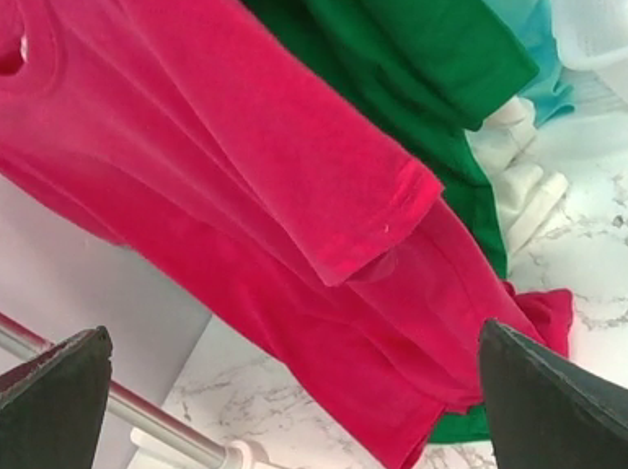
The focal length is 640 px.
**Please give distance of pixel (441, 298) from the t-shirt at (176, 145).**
0.188 m.

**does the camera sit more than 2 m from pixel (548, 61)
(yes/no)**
No.

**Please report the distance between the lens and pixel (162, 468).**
0.716 m.

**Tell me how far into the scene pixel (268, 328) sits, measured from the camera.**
0.531 m.

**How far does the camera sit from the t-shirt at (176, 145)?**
0.382 m.

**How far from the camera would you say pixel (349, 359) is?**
0.540 m.

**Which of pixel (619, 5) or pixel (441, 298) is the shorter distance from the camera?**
Pixel (441, 298).

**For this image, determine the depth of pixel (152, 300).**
0.784 m.

